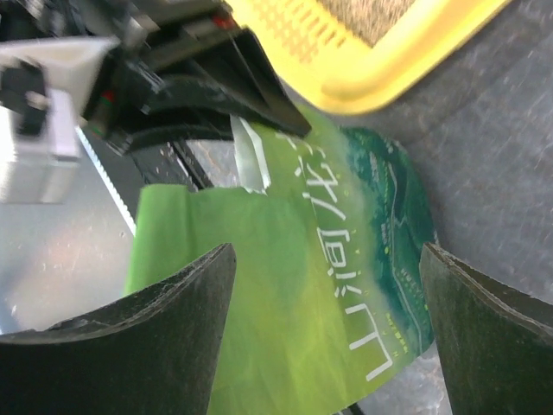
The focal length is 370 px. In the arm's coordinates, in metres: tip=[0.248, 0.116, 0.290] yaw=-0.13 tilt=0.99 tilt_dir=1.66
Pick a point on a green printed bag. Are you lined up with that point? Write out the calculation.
Green printed bag: pixel (316, 346)
Where the gripper would land, going straight down: (407, 241)
Offset right in the picture ≈ -0.023 m
Offset up in the picture ≈ -0.053 m
Picture right, in the arm's axes = (cos(yaw), sin(yaw)) = (cos(-0.13), sin(-0.13)) = (0.992, -0.130)
Picture up, in the arm's axes = (-sin(yaw), cos(yaw)) = (0.130, 0.992)
Move = offset right × picture right + offset up × picture up = -0.023 × (0.992, -0.130) + (-0.053) × (0.130, 0.992) = (-0.030, -0.050) m
Goal = tip + move = (0.248, 0.116) + (-0.030, -0.050) = (0.218, 0.066) m
Length of the move = √((-0.030)² + (-0.050)²) = 0.058 m
Lined up (within 0.02 m)? 0.058 ≥ 0.02, so no
